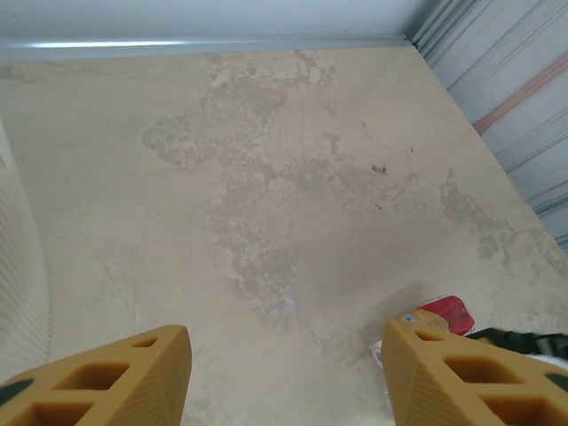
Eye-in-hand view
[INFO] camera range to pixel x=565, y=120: 656 mm.
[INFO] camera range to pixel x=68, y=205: 367 mm.
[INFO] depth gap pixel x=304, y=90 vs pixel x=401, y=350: 510 mm.
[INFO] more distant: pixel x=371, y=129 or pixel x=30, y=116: Pixel x=371, y=129.
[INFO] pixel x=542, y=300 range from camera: 571 mm.
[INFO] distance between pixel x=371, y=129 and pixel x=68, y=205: 474 mm.
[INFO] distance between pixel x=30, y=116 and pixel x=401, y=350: 469 mm.
